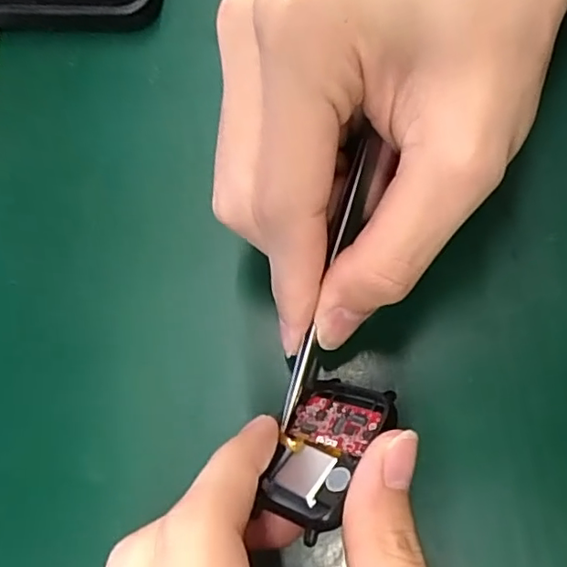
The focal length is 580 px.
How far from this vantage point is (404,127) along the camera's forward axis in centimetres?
15.7

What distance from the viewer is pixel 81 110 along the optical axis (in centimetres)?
24.6

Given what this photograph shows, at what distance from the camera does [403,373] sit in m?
0.193

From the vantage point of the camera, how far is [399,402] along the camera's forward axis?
7.45 inches

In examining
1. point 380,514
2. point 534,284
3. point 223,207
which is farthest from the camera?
point 534,284

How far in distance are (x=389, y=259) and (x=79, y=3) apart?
0.179 meters

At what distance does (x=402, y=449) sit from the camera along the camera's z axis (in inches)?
5.94

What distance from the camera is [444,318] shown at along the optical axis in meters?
0.197

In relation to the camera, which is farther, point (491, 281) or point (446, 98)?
point (491, 281)

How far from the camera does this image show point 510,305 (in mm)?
194

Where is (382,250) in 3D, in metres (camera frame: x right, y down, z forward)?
(0.028, -0.009, 0.158)

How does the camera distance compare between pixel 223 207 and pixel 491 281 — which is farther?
pixel 491 281

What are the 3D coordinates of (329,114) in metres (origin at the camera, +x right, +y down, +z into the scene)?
(0.012, -0.042, 0.148)

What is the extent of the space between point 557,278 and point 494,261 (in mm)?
22

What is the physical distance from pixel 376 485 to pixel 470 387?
2.28 inches

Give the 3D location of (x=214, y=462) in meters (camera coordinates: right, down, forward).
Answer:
(-0.017, 0.047, 0.150)

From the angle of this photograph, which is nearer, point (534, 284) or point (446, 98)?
point (446, 98)

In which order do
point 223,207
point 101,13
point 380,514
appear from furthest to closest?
point 101,13, point 223,207, point 380,514

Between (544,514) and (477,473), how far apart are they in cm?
2.2

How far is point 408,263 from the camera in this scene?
6.23 inches

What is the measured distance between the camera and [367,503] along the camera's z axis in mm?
144
